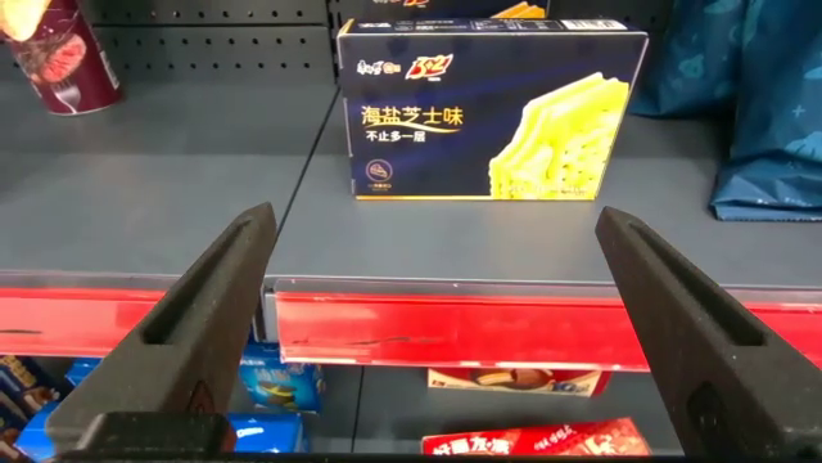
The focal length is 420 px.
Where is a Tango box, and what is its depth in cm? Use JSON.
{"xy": [486, 98], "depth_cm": 25.4}
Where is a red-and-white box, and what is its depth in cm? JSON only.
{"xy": [511, 380], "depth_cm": 62.0}
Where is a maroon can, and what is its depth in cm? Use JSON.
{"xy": [61, 58], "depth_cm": 35.7}
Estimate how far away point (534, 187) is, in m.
0.29
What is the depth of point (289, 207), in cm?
29.2
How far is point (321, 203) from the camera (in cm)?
29.4
